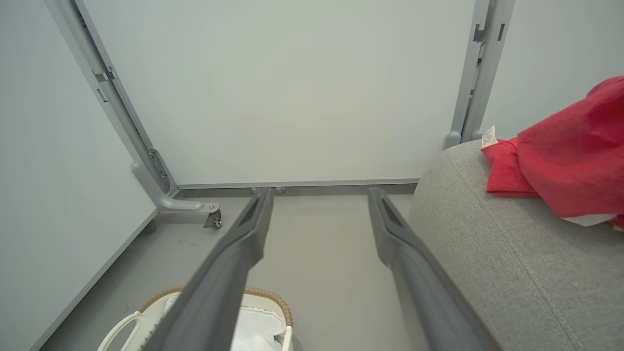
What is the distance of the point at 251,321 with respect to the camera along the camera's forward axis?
1.480ft

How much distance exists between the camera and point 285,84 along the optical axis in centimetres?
64.7

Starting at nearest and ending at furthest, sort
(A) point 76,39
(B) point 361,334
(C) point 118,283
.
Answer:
1. (B) point 361,334
2. (A) point 76,39
3. (C) point 118,283

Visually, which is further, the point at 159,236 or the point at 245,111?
the point at 159,236

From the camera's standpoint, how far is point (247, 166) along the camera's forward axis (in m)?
0.813

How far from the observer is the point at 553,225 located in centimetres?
23.7

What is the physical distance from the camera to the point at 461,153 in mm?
396

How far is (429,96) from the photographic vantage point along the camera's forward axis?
0.622m

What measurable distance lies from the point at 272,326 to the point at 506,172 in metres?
0.442

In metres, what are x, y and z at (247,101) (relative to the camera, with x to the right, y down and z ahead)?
(-0.184, -0.210, 0.684)

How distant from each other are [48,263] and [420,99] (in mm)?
948

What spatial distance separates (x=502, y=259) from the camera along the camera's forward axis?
0.246 m

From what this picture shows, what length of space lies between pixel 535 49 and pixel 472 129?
22.0 cm

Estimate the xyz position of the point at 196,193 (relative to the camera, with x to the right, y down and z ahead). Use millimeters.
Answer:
(-463, 76, 960)

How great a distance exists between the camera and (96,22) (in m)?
0.593

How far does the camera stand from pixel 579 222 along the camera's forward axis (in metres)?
0.220

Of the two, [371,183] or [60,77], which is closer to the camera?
[60,77]

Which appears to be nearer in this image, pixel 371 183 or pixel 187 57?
pixel 187 57

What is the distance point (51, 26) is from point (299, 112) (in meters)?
0.594

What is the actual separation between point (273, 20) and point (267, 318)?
25.52 inches

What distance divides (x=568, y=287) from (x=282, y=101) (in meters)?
0.644

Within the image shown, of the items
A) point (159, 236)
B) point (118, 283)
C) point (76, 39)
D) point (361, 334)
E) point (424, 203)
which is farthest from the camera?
point (159, 236)

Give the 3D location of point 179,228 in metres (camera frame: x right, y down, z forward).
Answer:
(-0.452, 0.187, 0.811)
